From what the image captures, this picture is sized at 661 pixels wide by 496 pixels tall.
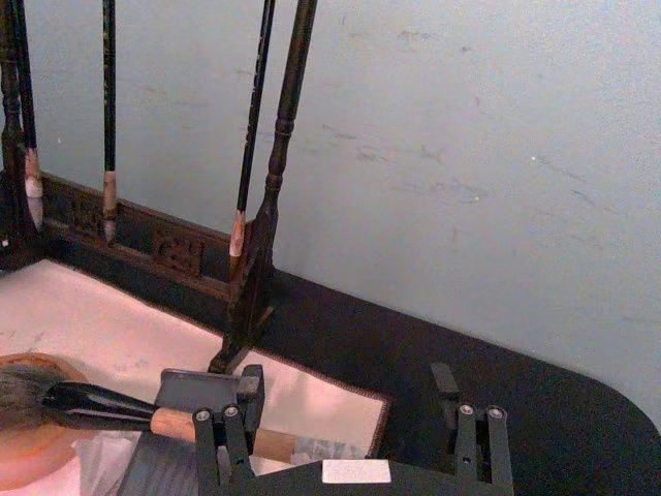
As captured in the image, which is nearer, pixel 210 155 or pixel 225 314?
pixel 225 314

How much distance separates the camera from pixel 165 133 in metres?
0.507

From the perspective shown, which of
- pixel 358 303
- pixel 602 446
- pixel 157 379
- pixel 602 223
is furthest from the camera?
pixel 358 303

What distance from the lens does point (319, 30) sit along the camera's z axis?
1.334 feet

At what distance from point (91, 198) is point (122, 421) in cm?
21.6

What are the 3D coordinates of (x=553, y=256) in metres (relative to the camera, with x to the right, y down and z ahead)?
(0.231, 0.009, 0.415)

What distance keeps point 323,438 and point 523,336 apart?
0.901 feet

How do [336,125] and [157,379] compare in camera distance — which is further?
[336,125]

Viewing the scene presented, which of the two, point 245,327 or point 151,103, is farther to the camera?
point 151,103

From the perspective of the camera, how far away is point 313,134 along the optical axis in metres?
0.449

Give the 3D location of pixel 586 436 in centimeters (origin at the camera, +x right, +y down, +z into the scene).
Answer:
(23.0, 16.8, 35.9)

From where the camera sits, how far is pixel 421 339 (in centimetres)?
44.1

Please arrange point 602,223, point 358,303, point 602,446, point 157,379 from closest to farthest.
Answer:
1. point 157,379
2. point 602,446
3. point 602,223
4. point 358,303

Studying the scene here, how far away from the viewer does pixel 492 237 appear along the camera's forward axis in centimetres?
42.8

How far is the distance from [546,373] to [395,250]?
0.206 metres

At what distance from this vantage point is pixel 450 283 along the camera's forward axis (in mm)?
460

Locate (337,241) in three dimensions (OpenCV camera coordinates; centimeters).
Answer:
(1.1, -0.9, 48.6)

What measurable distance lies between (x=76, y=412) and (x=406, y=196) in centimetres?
34.5

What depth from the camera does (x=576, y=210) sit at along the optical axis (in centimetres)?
39.3

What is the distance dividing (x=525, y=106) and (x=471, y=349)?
253mm

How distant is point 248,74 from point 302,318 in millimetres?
273

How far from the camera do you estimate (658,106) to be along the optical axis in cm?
34.4

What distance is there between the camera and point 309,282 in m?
0.503
